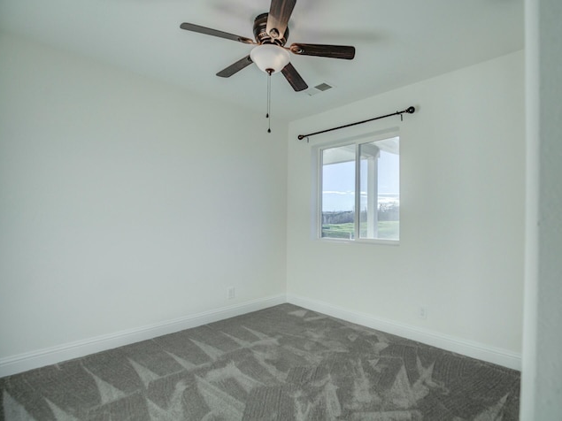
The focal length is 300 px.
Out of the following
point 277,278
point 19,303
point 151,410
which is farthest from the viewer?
point 277,278

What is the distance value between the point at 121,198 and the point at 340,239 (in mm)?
2491

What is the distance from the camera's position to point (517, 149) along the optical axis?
238 centimetres

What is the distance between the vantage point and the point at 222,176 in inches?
138

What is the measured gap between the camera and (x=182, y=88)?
10.3 ft

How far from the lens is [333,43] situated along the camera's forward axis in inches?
91.8

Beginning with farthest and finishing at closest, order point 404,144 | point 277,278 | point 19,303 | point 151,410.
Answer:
1. point 277,278
2. point 404,144
3. point 19,303
4. point 151,410

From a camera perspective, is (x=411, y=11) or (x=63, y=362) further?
(x=63, y=362)

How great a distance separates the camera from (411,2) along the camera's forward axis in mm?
1889

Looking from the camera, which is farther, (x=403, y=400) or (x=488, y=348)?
(x=488, y=348)

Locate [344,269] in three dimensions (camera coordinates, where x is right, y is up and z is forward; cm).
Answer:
(76, -70, 355)

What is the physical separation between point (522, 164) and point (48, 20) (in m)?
3.67

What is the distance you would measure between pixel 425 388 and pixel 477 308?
3.04 ft

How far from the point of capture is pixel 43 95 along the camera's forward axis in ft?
7.80

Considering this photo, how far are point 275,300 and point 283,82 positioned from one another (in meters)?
2.70

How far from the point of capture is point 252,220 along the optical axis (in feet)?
12.4

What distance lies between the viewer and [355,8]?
6.38 feet

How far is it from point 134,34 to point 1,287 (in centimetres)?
211

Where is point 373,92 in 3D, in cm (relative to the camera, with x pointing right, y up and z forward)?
(99, 126, 320)

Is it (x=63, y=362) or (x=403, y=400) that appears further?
(x=63, y=362)

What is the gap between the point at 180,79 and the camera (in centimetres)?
294

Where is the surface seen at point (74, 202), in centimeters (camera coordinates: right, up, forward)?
(-173, 6, 250)

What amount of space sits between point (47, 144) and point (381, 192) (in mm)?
3169
